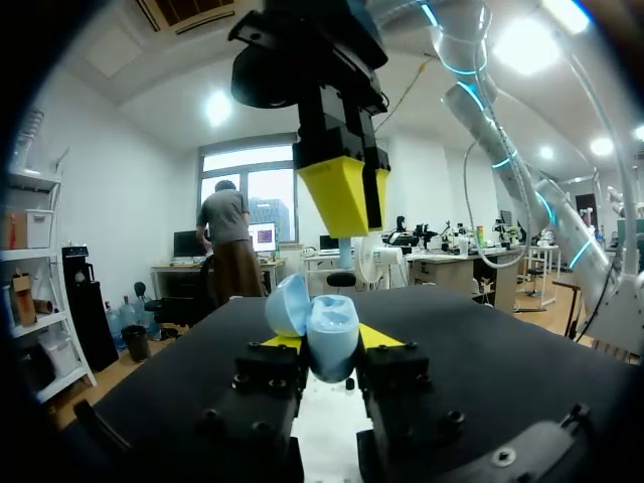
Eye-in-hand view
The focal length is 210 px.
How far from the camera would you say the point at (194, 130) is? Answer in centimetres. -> 203.4 centimetres
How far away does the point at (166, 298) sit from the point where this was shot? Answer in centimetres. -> 119.5 centimetres
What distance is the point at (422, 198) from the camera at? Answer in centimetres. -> 271.1 centimetres
